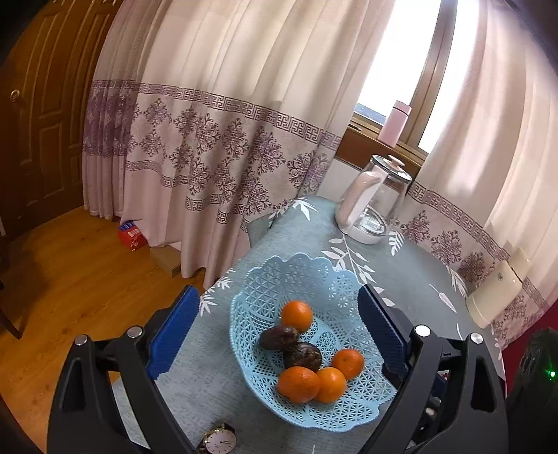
What depth does the camera see pixel [172, 238] at (inches)? Round it.
42
What depth does the camera see pixel [219, 336] at (inches)? Round it.
8
What depth does the camera see pixel [186, 102] at (inches)? Round it.
28
